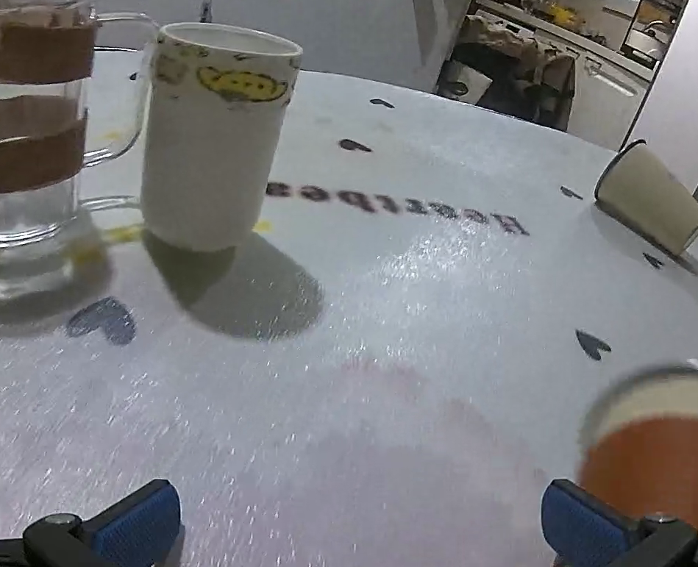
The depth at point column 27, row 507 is 13.3 cm.
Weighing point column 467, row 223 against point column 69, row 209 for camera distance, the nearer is point column 69, row 209.
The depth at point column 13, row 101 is 19.2 cm.
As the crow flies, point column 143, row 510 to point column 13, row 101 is 18.0 cm.
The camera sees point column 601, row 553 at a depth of 10.0 cm.
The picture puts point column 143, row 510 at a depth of 11.2 cm.
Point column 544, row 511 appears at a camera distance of 13.3 cm.
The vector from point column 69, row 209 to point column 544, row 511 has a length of 24.8 cm.
